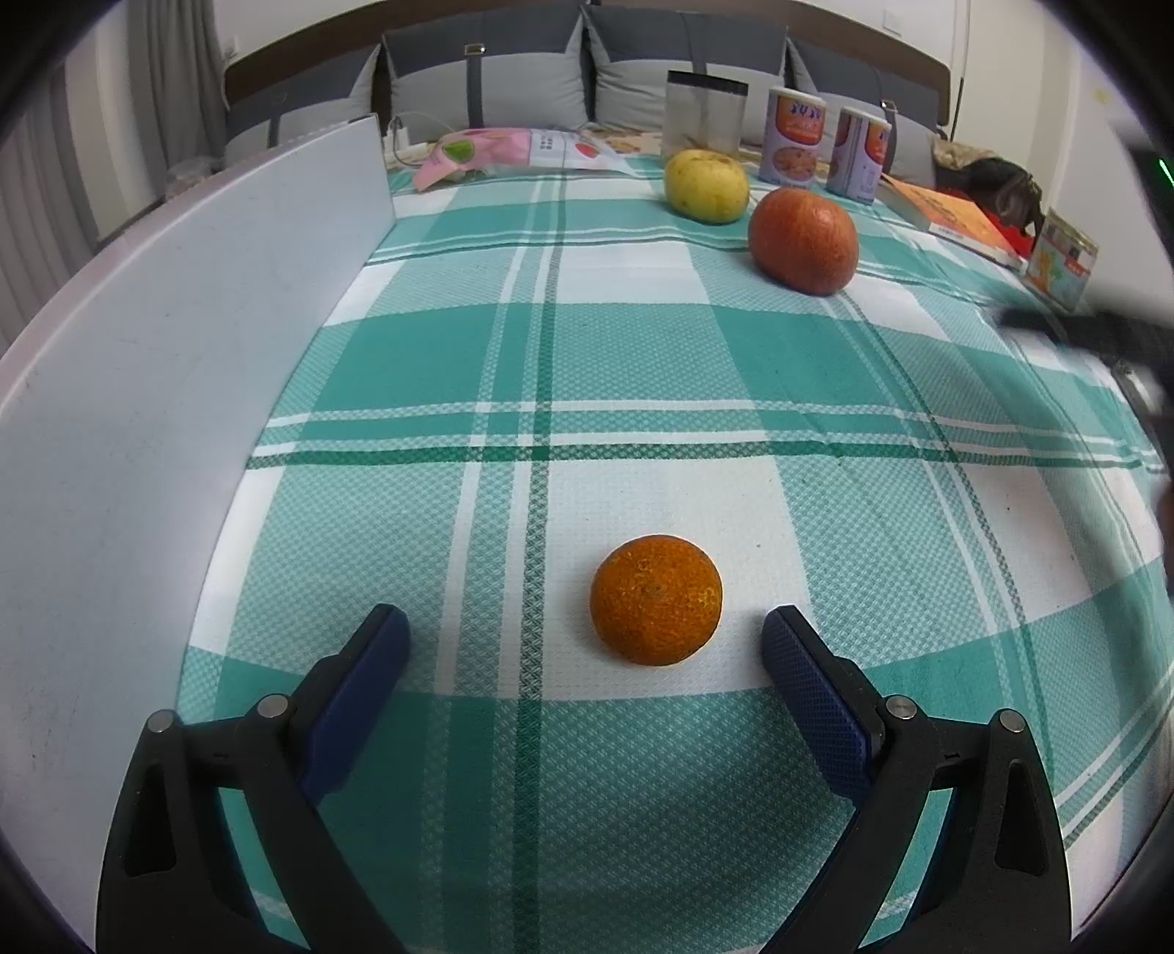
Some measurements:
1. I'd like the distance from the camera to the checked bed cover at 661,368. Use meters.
The depth is 0.177m.
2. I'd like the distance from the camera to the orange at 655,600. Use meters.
The depth is 0.097m.
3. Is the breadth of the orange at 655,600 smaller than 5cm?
yes
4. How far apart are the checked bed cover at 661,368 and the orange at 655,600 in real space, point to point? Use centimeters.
About 11.0cm, straight-line.
